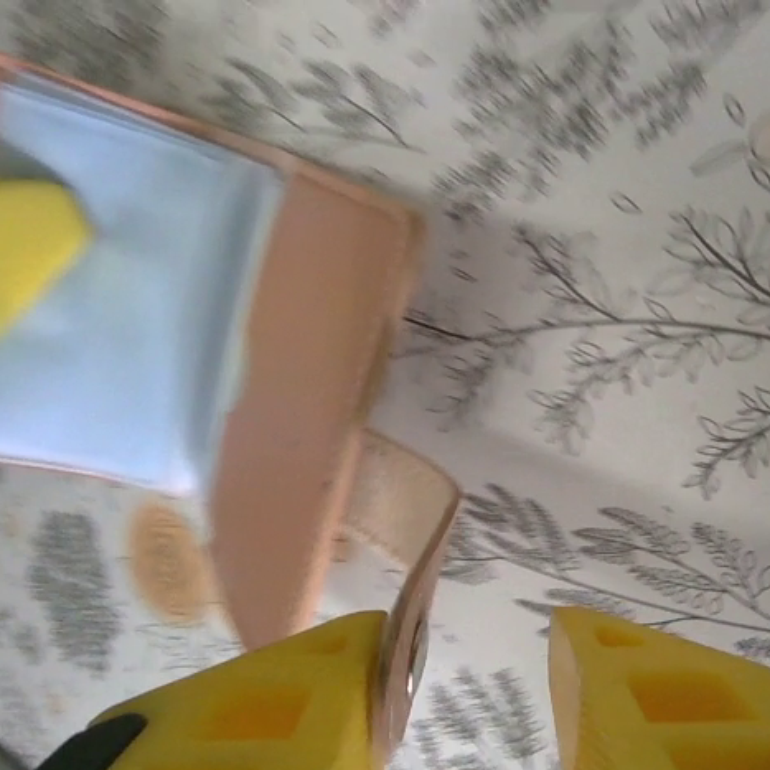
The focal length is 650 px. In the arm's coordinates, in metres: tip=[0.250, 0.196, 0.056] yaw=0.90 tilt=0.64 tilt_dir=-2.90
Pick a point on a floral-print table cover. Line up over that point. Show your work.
Floral-print table cover: at (691, 366)
Going straight down, the gripper lands at: (584, 553)
Gap right in the image ≈ 0.022 m
Gap up in the image ≈ 0.039 m
Image right, in the arm's axes = (cos(yaw), sin(yaw)) = (cos(0.90), sin(0.90)) = (0.622, 0.783)
Image up, in the arm's axes = (-sin(yaw), cos(yaw)) = (-0.783, 0.622)
Move = gap right × image right + gap up × image up = 0.022 × (0.622, 0.783) + 0.039 × (-0.783, 0.622) = (-0.017, 0.041) m
New position = tip + move = (0.250, 0.196) + (-0.017, 0.041) = (0.233, 0.237) m
Length of the move = √((-0.017)² + 0.041²) = 0.044 m
Lined up before the move (within 0.02 m)? 0.044 ≥ 0.02, so no
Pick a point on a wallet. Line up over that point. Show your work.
Wallet: at (203, 361)
Going straight down, the gripper lands at: (584, 553)
Gap right in the image ≈ -0.101 m
Gap up in the image ≈ 0.041 m
Image right, in the arm's axes = (cos(yaw), sin(yaw)) = (cos(0.90), sin(0.90)) = (0.622, 0.783)
Image up, in the arm's axes = (-sin(yaw), cos(yaw)) = (-0.783, 0.622)
Move = gap right × image right + gap up × image up = -0.101 × (0.622, 0.783) + 0.041 × (-0.783, 0.622) = (-0.095, -0.054) m
New position = tip + move = (0.250, 0.196) + (-0.095, -0.054) = (0.155, 0.142) m
Length of the move = √((-0.095)² + (-0.054)²) = 0.109 m
Lined up before the move (within 0.02 m)? 0.109 ≥ 0.02, so no
